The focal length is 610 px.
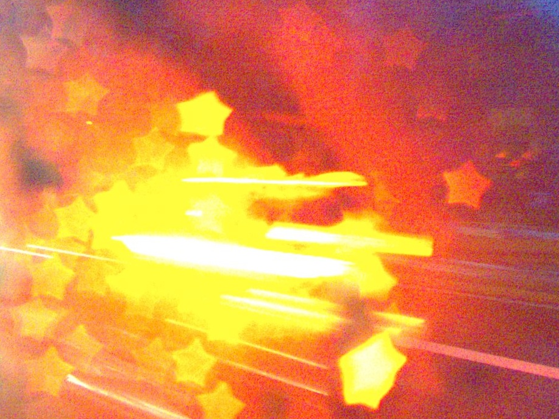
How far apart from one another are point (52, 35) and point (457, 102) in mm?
25948

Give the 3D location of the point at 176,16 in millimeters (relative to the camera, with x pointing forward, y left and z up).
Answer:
(2236, 392, 714)

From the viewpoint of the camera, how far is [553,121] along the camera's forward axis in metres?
49.8

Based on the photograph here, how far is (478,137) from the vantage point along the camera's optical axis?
23.5 metres

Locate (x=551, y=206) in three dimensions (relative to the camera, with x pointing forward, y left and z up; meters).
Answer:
(65.26, -28.28, 0.40)

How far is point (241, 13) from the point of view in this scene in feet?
7.10

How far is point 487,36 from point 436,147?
16.0ft

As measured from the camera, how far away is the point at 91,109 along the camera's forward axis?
3869 centimetres

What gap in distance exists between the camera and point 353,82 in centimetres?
2366

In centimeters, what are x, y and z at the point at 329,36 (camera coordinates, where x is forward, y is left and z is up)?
(2634, -219, 743)

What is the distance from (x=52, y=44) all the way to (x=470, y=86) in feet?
88.8

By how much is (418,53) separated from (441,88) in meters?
1.63

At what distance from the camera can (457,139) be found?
77.9 feet

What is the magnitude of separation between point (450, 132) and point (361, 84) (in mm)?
5149

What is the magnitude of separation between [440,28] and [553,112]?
3310 centimetres

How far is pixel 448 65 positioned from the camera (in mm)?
23539

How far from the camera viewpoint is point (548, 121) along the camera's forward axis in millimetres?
49308

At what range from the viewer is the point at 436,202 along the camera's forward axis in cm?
2568
